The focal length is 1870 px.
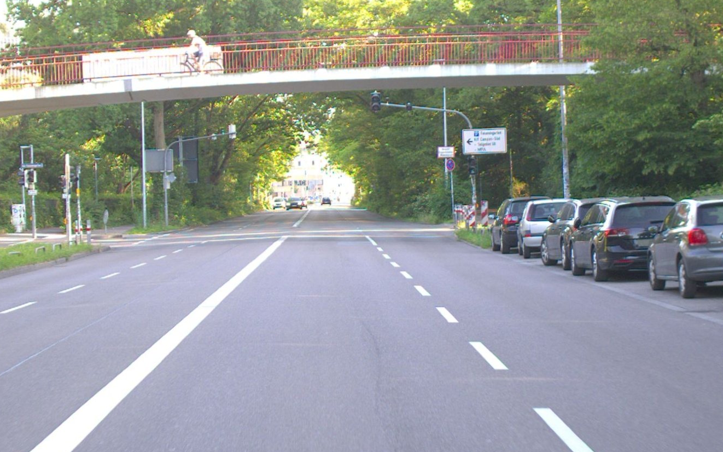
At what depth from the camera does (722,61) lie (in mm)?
53725

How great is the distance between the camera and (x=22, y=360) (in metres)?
17.6

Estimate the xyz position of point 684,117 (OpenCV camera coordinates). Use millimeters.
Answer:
(9976, -3335, 57978)

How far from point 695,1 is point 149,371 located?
41.4 metres

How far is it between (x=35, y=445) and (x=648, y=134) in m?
44.2

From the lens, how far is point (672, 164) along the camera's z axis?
53769mm

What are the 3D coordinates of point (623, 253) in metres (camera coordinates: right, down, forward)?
(4.56, 0.46, 32.76)

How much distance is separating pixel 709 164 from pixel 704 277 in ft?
90.3

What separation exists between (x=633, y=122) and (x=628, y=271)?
853 inches

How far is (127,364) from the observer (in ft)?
54.7

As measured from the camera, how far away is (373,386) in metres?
14.9

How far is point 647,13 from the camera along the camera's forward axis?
54.1 m

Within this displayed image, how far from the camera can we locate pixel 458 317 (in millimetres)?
23128

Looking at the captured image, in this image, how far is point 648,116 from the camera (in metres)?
54.6

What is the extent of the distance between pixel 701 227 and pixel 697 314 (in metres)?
3.52

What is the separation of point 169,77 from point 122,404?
5039cm

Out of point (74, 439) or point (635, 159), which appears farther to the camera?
point (635, 159)

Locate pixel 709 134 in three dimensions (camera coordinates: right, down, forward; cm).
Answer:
(999, -261, 5401)

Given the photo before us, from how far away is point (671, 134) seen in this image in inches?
2116
